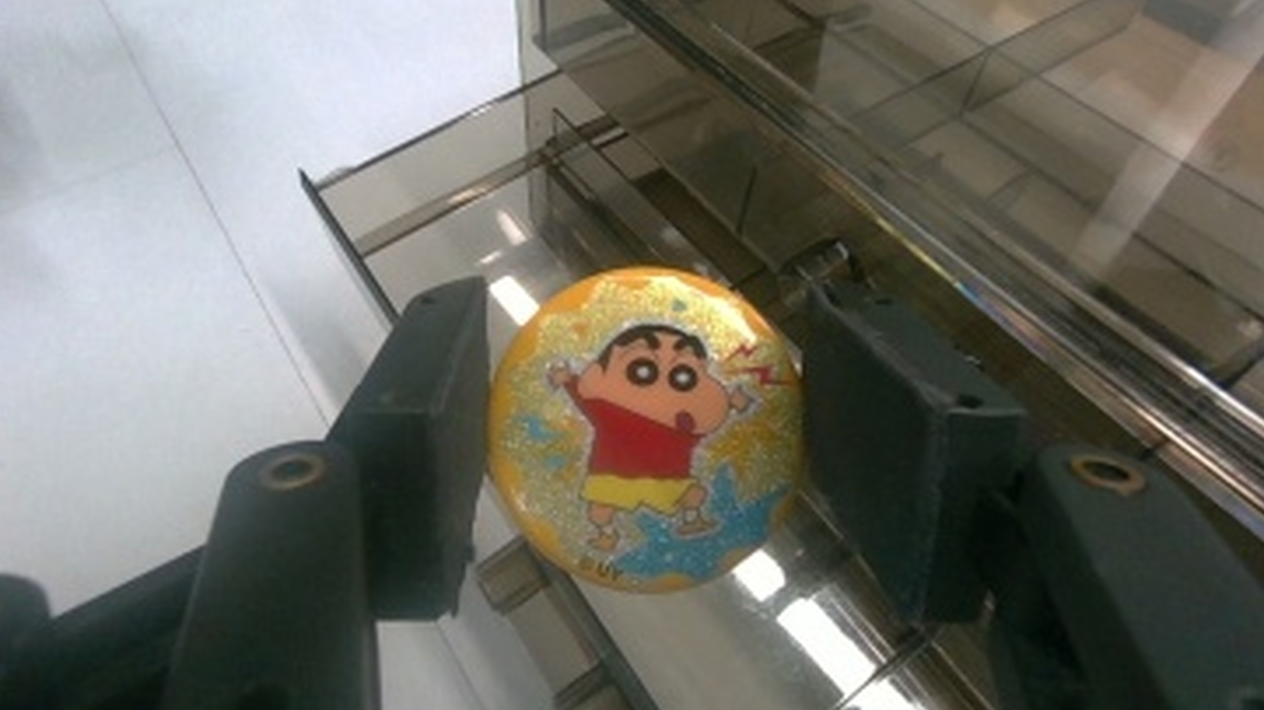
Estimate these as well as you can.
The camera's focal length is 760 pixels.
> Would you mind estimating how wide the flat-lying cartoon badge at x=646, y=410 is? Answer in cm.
Just about 3.5 centimeters.
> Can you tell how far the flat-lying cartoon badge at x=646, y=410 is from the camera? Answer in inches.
Close to 3.4 inches.
